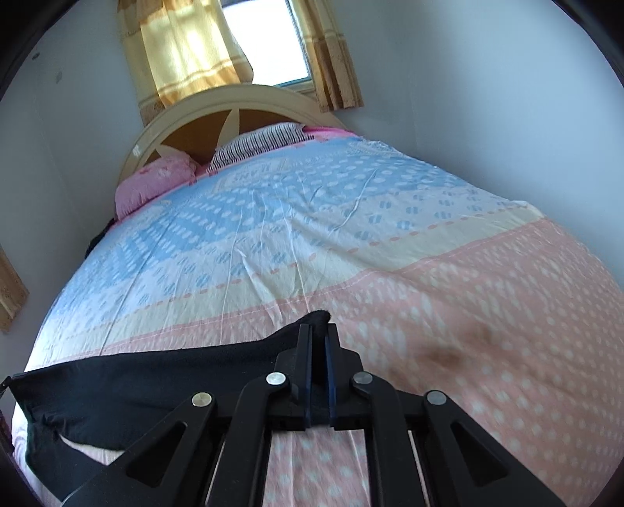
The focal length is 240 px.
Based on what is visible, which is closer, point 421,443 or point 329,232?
point 421,443

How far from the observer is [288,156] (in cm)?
94.2

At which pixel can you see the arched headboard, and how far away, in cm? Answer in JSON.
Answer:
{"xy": [233, 113], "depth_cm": 129.6}

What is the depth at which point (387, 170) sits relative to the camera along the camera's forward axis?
1.924 ft

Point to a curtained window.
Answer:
(265, 42)

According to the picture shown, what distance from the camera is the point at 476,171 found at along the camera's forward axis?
1086mm

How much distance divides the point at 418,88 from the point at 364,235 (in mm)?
1647

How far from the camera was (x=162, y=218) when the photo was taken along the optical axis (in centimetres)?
77.5

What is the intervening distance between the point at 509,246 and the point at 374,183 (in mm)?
346

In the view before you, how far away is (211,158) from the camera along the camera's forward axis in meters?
1.449

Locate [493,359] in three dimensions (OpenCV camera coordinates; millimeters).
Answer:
(156, 80, 155)

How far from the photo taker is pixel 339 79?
1233 mm

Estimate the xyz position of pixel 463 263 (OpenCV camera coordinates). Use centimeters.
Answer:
(18.4, -0.6, 25.6)

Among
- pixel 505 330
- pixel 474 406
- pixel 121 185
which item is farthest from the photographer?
pixel 121 185

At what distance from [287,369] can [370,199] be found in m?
0.440

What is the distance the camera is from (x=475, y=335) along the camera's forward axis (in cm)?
18.0

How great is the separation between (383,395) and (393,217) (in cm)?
37.0

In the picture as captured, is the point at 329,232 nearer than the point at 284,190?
Yes

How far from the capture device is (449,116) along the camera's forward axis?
3.598 feet
